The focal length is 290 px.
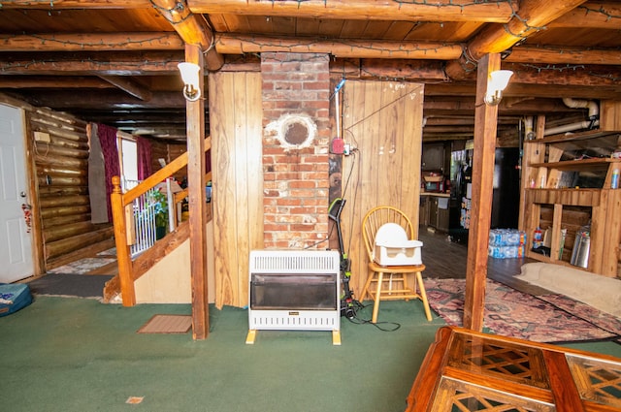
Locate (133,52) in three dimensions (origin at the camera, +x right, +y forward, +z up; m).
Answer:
(-1.61, 2.68, 1.39)

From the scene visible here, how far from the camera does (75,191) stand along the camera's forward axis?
4852 millimetres

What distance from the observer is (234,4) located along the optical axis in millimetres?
1779

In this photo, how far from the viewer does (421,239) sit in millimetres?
6152

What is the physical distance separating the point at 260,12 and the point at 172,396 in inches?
92.6

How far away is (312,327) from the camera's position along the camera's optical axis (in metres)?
2.28

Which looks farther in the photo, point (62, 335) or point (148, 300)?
point (148, 300)

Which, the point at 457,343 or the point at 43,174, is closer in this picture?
the point at 457,343

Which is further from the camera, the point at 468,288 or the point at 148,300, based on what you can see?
the point at 148,300

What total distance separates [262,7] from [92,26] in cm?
149

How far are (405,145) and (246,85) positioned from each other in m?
1.63

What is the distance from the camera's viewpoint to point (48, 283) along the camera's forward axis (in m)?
3.60

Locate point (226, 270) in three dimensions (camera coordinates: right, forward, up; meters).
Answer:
(-0.82, 2.88, -0.64)

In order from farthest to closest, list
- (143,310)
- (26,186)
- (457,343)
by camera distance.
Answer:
(26,186) → (143,310) → (457,343)

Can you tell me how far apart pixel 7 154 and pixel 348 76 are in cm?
419

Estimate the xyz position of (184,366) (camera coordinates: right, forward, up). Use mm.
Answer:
(-836, 1961, -1072)

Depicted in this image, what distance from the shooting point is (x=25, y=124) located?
151 inches

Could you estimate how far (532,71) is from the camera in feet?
9.61

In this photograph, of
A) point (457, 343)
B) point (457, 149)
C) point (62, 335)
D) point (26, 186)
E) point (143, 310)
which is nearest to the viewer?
point (457, 343)

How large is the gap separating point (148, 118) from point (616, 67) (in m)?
6.37

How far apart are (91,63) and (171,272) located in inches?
81.5

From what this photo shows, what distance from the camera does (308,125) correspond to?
8.20 ft

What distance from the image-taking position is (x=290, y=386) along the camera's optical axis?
69.9 inches
